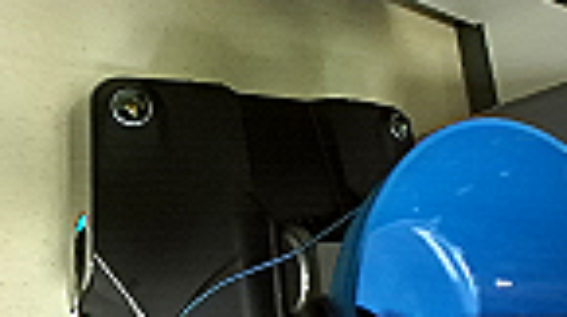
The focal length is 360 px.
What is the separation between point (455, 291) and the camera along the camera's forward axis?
0.644 feet

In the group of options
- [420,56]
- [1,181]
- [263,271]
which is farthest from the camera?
[420,56]

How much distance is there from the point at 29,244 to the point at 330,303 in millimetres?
719

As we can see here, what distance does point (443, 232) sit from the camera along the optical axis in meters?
0.198

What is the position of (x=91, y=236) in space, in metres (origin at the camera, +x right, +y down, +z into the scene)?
(-0.234, 0.096, 0.427)

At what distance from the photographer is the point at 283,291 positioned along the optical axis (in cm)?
47.0

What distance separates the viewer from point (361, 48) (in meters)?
1.198

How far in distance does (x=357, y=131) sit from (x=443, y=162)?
0.547 metres

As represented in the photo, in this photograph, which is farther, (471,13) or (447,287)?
(471,13)

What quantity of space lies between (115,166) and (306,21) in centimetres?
82.0

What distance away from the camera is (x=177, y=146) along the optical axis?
514 mm

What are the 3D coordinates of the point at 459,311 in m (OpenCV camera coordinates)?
(0.095, 0.082, 0.194)

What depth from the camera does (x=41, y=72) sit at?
2.331 feet

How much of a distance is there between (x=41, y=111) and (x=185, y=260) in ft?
1.579

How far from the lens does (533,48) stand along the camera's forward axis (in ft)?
4.333

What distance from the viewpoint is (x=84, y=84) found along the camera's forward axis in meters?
0.745

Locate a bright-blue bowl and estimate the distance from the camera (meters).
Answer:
(494, 232), 0.193 meters

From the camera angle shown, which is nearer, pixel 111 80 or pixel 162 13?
pixel 111 80
